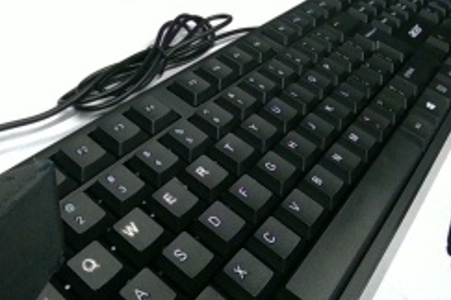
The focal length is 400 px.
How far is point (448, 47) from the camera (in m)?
0.283
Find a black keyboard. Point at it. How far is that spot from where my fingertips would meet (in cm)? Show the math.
Where the fingertips would meet: at (253, 176), depth ≈ 11.4 cm
Black keyboard: at (240, 182), depth ≈ 16.4 cm
Ahead = object depth - fingertip depth = 16.4 - 11.4 = 5.0 cm
Right of the fingertips ≈ -0.1 cm
Down from the fingertips ≈ 0.6 cm
Total distance = sqrt(ahead^2 + right^2 + down^2) = sqrt(5.0^2 + (-0.1)^2 + 0.6^2) = 5.0 cm
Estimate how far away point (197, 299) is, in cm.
12.9
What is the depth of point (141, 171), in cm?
16.2
